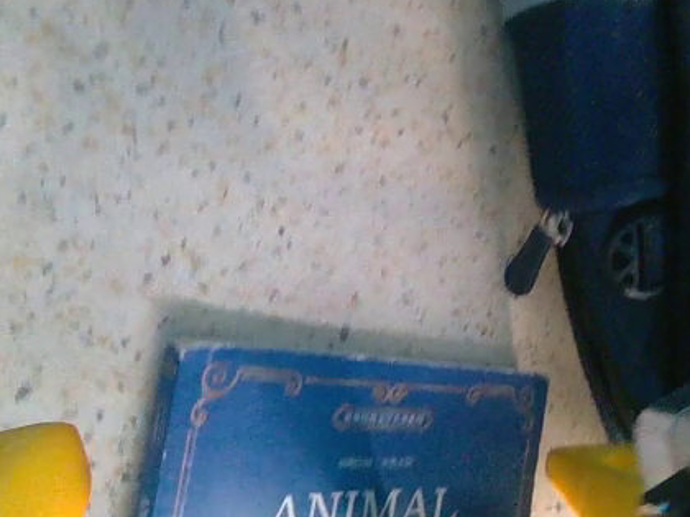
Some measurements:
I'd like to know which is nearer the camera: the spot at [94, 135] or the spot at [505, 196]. the spot at [94, 135]
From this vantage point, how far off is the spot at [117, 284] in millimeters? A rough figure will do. 183 mm
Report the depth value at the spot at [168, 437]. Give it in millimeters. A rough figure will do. 179 mm
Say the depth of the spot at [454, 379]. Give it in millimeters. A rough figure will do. 227 mm
